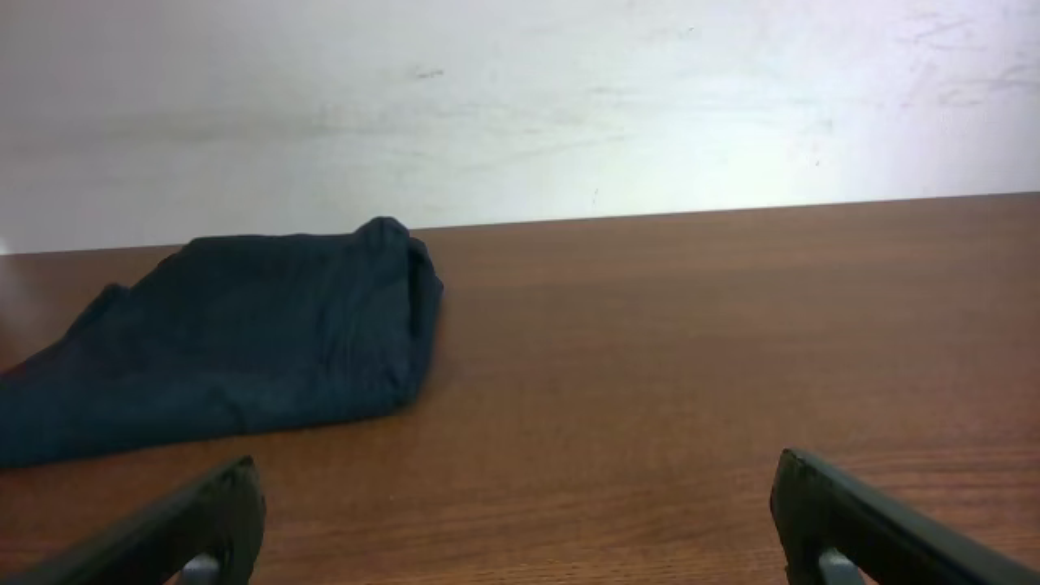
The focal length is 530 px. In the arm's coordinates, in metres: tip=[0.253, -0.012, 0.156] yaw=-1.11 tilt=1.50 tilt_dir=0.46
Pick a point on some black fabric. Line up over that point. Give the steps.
Black fabric: at (268, 335)
Where the gripper would land: below the image
Gap right in the image ≈ -0.182 m
Gap up in the image ≈ 0.242 m
Image right, in the arm's axes = (cos(yaw), sin(yaw)) = (cos(-1.11), sin(-1.11)) = (0.445, -0.896)
Image up, in the arm's axes = (-sin(yaw), cos(yaw)) = (0.896, 0.445)
Move = gap right × image right + gap up × image up = -0.182 × (0.445, -0.896) + 0.242 × (0.896, 0.445) = (0.136, 0.271) m
Target = tip + move = (0.253, -0.012) + (0.136, 0.271) = (0.389, 0.259) m
Length of the move = √(0.136² + 0.271²) = 0.303 m
Lined up already (within 0.02 m)? 0.303 ≥ 0.02, so no
